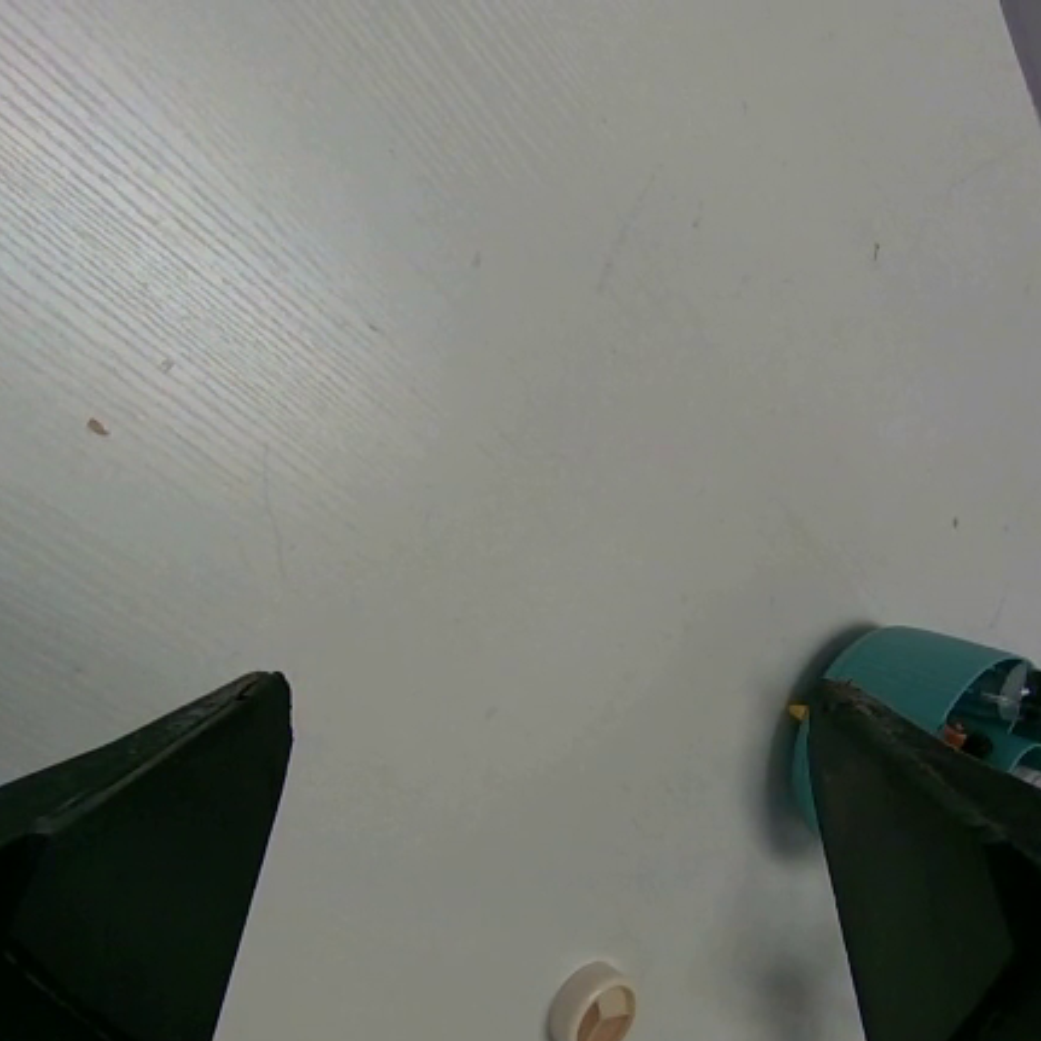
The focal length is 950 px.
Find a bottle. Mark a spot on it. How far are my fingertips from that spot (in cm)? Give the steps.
Where the fingertips would meet: pixel (544, 695), depth ≈ 14.9 cm
Bottle: pixel (1018, 689), depth ≈ 52.4 cm
Forward = object depth - fingertip depth = 52.4 - 14.9 = 37.5 cm
Right of the fingertips ≈ 25.0 cm
Down from the fingertips ≈ 3.9 cm
Distance = √(forward² + right² + down²) = √(37.5² + 25.0² + 3.9²) = 45.2 cm
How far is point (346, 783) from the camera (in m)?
0.38
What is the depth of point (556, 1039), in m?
0.49
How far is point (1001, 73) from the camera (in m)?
0.56
